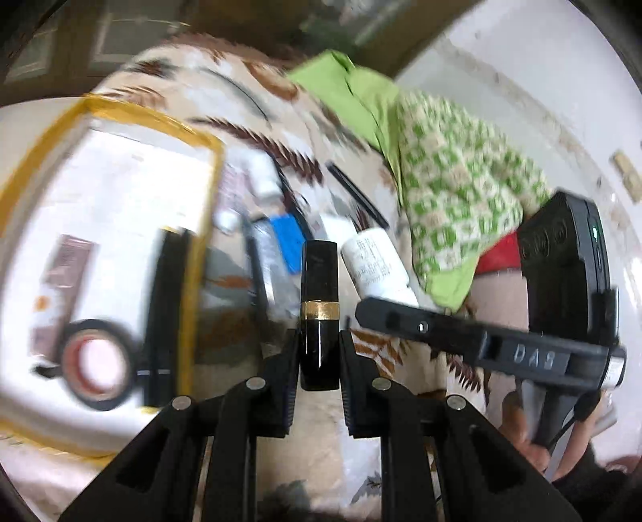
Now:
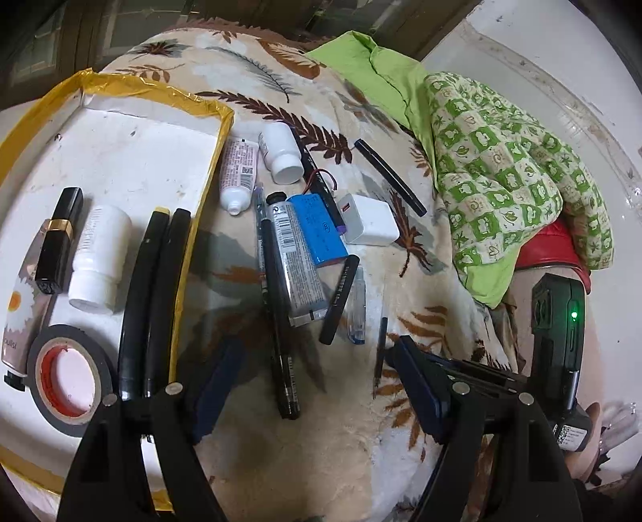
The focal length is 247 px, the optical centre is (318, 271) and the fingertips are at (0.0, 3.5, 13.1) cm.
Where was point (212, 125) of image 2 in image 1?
[205, 154]
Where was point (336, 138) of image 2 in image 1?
[310, 162]
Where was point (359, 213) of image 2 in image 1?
[327, 232]
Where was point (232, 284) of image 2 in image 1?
[225, 288]
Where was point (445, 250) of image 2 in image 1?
[406, 259]
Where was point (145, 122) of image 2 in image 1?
[146, 147]
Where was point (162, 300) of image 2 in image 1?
[172, 303]
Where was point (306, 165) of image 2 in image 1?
[283, 189]
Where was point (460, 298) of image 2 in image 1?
[420, 302]
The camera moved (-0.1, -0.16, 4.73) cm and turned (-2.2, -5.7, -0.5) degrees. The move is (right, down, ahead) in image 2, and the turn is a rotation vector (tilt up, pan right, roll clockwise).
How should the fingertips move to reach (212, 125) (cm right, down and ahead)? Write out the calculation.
Same point in image 1: (205, 154)
Lens distortion: large, but it has little effect on this depth
Without the rotation = (205, 154) rotated by (2.2, 5.7, 0.5) degrees = (233, 146)
Disparity in x = 233 - 212 = 21 px
Pixels from centre = 233 - 318 = -85 px
Depth = (focal length · move right - pixels from centre · move ahead) / disparity = (247 · (-0.1) - (-85) · 4.73) / 21 = (-24.7 - (-402.05)) / 21 = 377.35 / 21 = 18.0 cm
Right of the camera ≈ -9.6 cm
Down from the camera ≈ -13.2 cm
Offset = (right, down, depth) - fingertips = (-9.6, -13.2, 18.0) - (0.0, 3.5, 13.1) = (-9.6, -16.7, 4.9) cm
Would closing now pinch that exact spot? no
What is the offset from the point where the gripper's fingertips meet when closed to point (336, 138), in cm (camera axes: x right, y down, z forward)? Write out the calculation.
Same point in image 1: (310, 162)
Lens distortion: too large to triangulate
Depth by eye ≈ 29.6 cm
Right of the camera ≈ 2.4 cm
Down from the camera ≈ -17.7 cm
Offset = (right, down, depth) - fingertips = (2.4, -17.7, 29.6) - (0.0, 3.5, 13.1) = (2.4, -21.2, 16.5) cm
Would closing now pinch that exact spot? no
